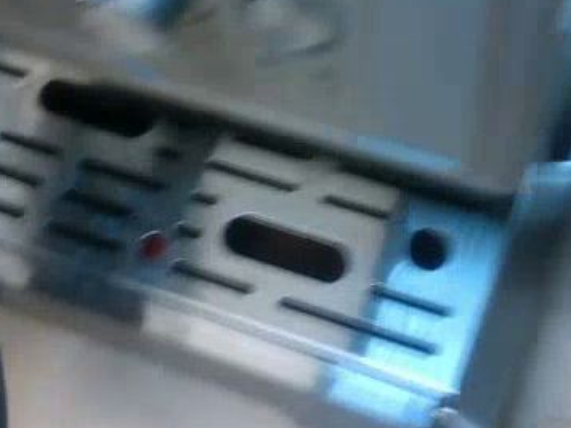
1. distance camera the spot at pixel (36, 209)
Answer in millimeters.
Its depth is about 435mm.
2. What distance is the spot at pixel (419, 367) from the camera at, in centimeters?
Around 38.2cm.
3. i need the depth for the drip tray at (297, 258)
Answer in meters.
It's about 0.409m away.
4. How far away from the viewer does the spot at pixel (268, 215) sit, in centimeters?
It's 41.8cm away.
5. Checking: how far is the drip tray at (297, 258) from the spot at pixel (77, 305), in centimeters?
The distance is about 9.4cm.
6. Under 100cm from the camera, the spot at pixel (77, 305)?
Yes
